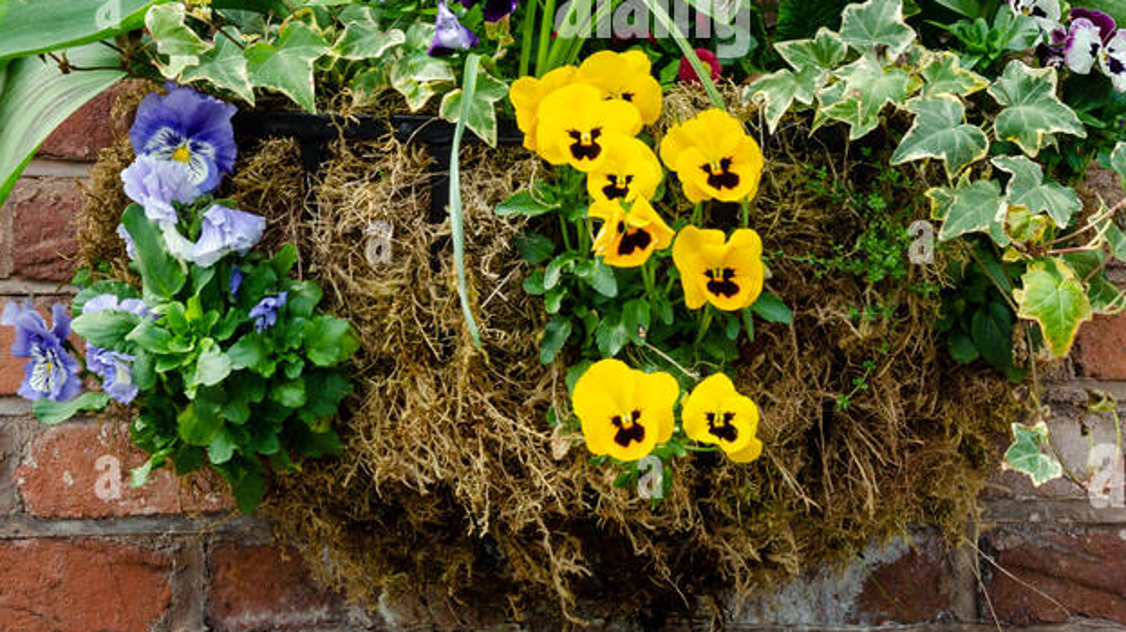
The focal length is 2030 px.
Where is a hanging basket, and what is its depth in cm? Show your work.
Location: (503, 418)
Edges: (80, 262), (996, 452)
Size in pixels = √((996 − 80)² + (452 − 262)²) = 935 px
True size ≈ 48.6 cm
Distance from the camera = focal length × true size / size in pixels = 2030 × 48.6 / 935 = 105.5 cm
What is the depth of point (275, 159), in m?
1.066
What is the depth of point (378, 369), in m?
1.055
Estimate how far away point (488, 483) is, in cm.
103.2
